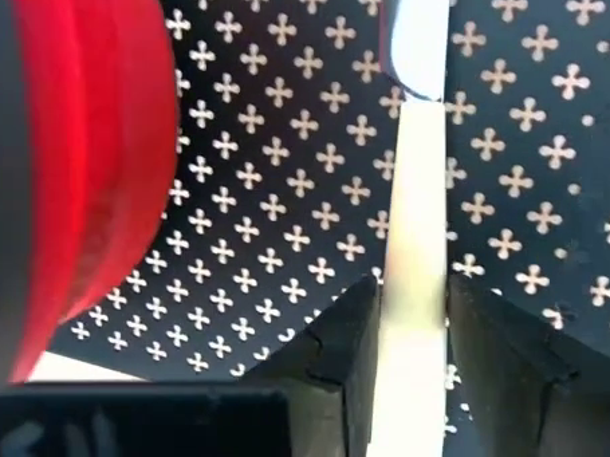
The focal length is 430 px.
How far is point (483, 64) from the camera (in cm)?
10.2
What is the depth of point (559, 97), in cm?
9.9
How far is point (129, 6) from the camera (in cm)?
9.1
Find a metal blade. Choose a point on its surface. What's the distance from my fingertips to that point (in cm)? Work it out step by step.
Where the fingertips would meet: pixel (411, 291), depth ≈ 10.9 cm
Metal blade: pixel (425, 10), depth ≈ 10.0 cm
Forward = object depth − fingertip depth = 10.0 − 10.9 = -0.9 cm
Right of the fingertips ≈ 0.2 cm
Down from the fingertips ≈ -6.7 cm
Total distance = √(forward² + right² + down²) = √((-0.9)² + 0.2² + (-6.7)²) = 6.8 cm
